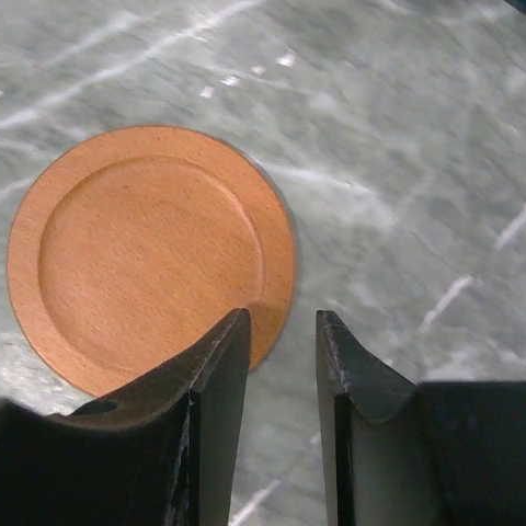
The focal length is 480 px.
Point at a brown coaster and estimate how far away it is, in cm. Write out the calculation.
Location: (151, 246)
Edge pixels: (8, 280), (290, 229)
Span in the image = √((290 - 8)² + (280 - 229)²) = 287 px
True span ≈ 9.1 cm
Depth = focal length · true span / span in the image = 480 · 9.1 / 287 = 15.2 cm
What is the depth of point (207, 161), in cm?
15.8
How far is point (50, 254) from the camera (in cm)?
15.0
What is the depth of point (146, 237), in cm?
15.4
